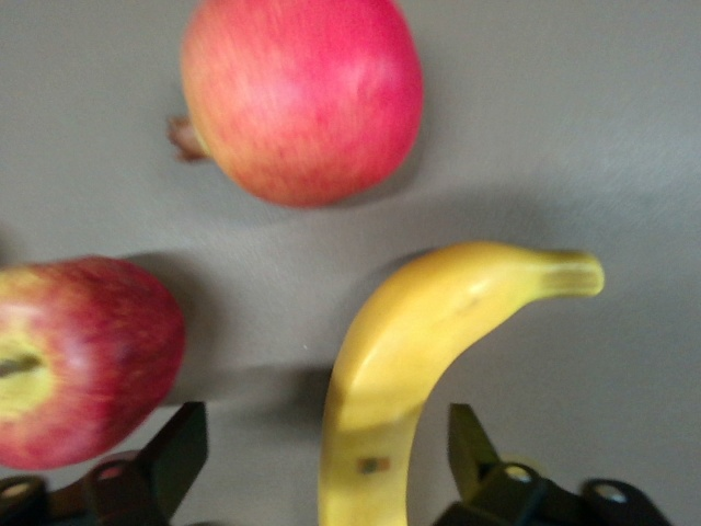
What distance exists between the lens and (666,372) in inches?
7.05

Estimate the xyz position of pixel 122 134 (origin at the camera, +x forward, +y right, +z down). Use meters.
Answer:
(0.185, -0.102, -0.059)

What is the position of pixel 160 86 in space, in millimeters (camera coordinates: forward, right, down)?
(184, -84, -79)

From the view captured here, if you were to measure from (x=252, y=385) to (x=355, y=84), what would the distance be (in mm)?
134

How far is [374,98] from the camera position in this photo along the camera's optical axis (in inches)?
4.59

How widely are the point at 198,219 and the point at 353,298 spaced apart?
0.076 meters

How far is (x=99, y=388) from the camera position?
127mm

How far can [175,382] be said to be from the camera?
0.191 meters

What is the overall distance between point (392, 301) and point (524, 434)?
0.091 m

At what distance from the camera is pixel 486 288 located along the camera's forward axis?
149 millimetres

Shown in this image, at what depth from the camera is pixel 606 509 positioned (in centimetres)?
9.2

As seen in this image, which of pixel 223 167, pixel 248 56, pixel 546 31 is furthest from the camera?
pixel 546 31

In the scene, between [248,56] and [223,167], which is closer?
[248,56]

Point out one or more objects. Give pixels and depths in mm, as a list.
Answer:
- streaked apple [77, 362]: 125 mm
- banana [439, 323]: 148 mm

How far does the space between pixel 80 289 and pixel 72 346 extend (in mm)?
18

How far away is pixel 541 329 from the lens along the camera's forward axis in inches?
7.14

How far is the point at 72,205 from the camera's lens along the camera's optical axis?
18.8 cm

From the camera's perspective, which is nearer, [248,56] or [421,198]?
[248,56]
